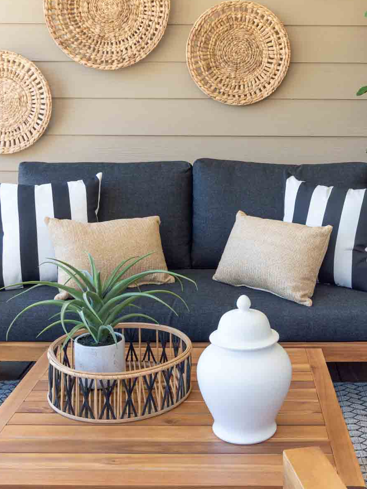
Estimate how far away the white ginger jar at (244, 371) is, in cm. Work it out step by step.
Edges: (262, 312), (220, 440)
Actual span: about 30.5 cm
Span in pixels = sqrt((262 - 220)^2 + (440 - 312)^2) = 135 px
Focal length: about 670 px
Distance = focal length * actual span / span in pixels = 670 * 30.5 / 135 = 151.4 cm
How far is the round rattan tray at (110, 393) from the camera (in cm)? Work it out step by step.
Edges: (47, 372), (191, 372)
Actual span: about 37.2 cm
Span in pixels = 191 - 47 = 144 px
Distance = focal length * actual span / span in pixels = 670 * 37.2 / 144 = 173.1 cm
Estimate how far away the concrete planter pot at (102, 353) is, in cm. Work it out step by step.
Edges: (73, 352), (125, 352)
Actual span: about 13.5 cm
Span in pixels = 125 - 73 = 52 px
Distance = focal length * actual span / span in pixels = 670 * 13.5 / 52 = 173.9 cm
